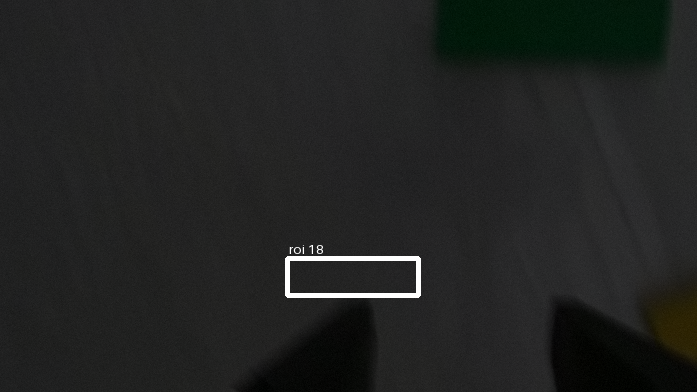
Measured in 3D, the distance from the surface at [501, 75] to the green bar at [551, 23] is 1.2 inches.
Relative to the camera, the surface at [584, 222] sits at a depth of 10.1 inches.
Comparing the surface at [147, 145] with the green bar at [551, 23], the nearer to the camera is the green bar at [551, 23].
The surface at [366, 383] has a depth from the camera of 3.7 inches.
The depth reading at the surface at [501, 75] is 10.2 inches.
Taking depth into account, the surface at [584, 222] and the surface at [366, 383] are 7.6 inches apart.
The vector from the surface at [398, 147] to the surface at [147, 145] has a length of 4.7 inches.
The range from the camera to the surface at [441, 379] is 11.0 inches.
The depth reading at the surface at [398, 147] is 10.6 inches.
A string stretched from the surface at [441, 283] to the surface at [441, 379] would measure 1.8 inches.
